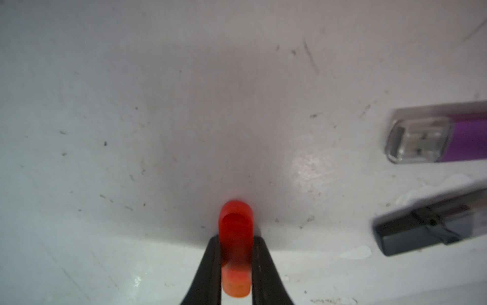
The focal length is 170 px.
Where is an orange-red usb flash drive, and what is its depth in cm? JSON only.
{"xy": [236, 220], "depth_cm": 7.9}
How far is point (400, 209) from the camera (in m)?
0.083
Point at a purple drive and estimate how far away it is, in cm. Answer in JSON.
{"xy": [433, 139], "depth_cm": 6.3}
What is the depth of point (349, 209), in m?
0.084
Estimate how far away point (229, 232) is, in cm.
8.0
